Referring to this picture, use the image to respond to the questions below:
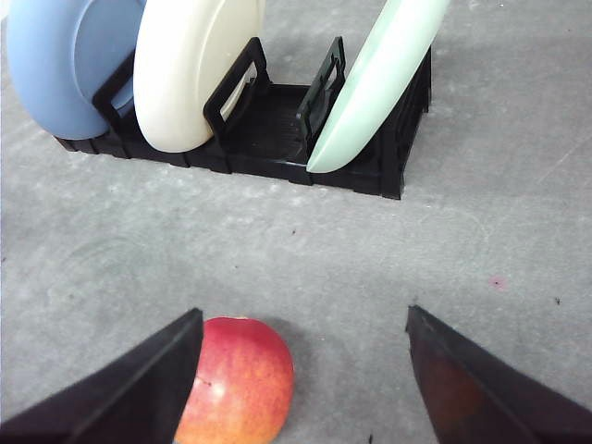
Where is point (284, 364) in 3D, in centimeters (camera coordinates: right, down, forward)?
(-1.1, 8.3, 24.1)

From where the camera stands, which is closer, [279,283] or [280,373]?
[280,373]

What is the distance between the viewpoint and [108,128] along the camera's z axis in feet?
1.439

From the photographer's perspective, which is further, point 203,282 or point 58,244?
point 58,244

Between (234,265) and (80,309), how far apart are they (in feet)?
0.454

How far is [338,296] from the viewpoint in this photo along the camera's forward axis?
0.309 meters

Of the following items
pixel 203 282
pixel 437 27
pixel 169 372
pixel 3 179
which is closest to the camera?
pixel 169 372

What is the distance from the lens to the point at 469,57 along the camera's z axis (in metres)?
0.424

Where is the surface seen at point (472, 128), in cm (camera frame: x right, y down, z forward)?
(14.8, -8.2, 37.1)

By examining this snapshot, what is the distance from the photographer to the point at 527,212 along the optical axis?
12.27 inches

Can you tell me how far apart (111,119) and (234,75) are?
5.52 inches

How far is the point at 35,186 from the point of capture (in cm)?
46.7

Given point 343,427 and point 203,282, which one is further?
point 203,282

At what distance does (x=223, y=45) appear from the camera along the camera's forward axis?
1.121 ft

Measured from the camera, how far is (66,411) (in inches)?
2.87

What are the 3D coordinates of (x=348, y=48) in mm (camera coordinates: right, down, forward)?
(51, -199, 485)

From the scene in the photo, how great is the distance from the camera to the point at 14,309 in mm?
374

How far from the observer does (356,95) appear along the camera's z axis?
24.2 cm

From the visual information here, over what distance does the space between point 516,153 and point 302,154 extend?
0.177 meters

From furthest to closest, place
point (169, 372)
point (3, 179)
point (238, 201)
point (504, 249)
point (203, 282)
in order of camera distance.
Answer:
1. point (3, 179)
2. point (238, 201)
3. point (203, 282)
4. point (504, 249)
5. point (169, 372)

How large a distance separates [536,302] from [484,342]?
45mm

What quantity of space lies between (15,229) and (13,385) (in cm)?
17.3

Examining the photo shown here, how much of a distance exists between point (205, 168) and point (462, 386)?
368 millimetres
